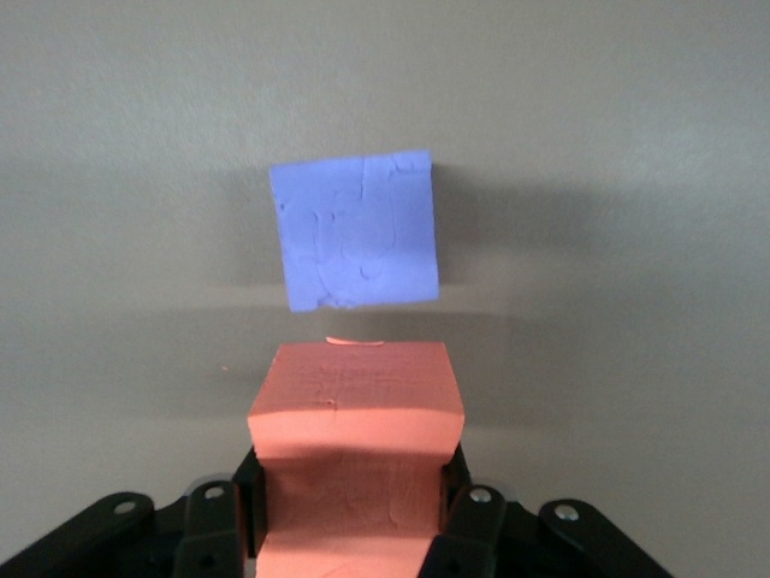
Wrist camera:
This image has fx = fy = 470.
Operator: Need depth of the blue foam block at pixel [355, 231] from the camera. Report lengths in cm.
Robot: around 18.4 centimetres
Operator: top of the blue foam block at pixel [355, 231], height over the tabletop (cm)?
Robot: around 5.9 centimetres
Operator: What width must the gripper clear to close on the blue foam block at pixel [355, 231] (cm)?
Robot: around 6.0 centimetres
